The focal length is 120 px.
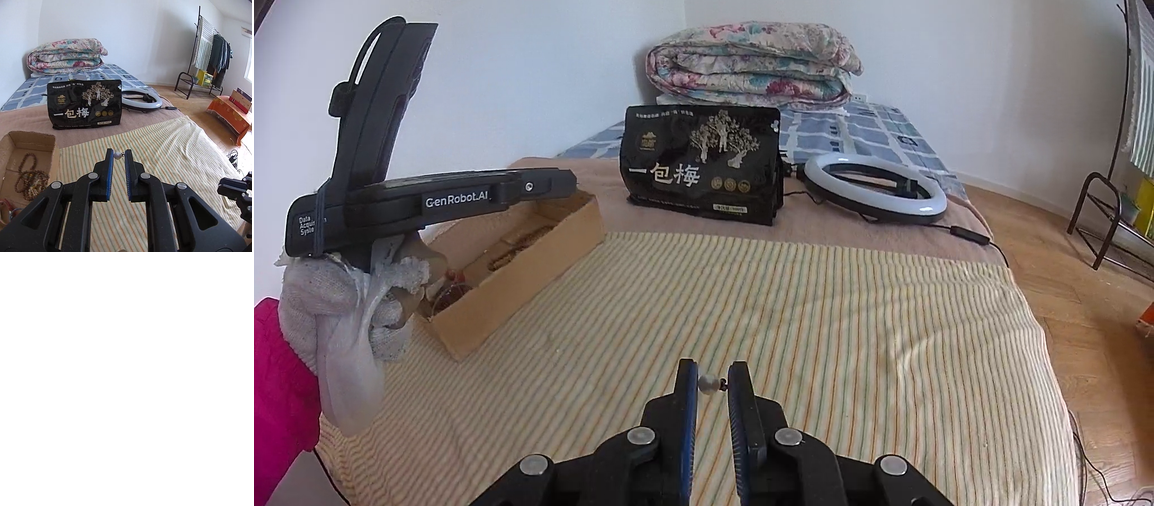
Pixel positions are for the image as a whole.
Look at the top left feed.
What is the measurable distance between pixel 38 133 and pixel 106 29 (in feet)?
4.976

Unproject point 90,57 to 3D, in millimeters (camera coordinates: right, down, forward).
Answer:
(-307, -614, 917)

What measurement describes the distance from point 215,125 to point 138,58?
143.4 cm

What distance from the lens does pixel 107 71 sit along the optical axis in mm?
1095

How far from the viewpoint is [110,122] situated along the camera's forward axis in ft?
1.297

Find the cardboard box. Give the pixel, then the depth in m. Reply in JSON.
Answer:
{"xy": [26, 143], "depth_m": 0.239}

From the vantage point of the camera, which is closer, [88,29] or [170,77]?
[88,29]

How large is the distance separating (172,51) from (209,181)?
6.767 feet

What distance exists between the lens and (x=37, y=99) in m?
0.482

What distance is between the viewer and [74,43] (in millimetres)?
759

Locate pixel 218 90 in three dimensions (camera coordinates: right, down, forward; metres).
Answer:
(2.221, -0.811, 2.112)

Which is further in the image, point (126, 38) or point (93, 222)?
point (126, 38)

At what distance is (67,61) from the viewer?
84.5 centimetres

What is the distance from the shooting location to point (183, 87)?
2129mm

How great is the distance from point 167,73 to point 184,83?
0.477 m

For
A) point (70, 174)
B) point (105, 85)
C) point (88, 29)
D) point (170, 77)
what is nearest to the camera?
point (70, 174)

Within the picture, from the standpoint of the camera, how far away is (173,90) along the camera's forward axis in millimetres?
1940

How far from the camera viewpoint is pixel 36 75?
764 mm
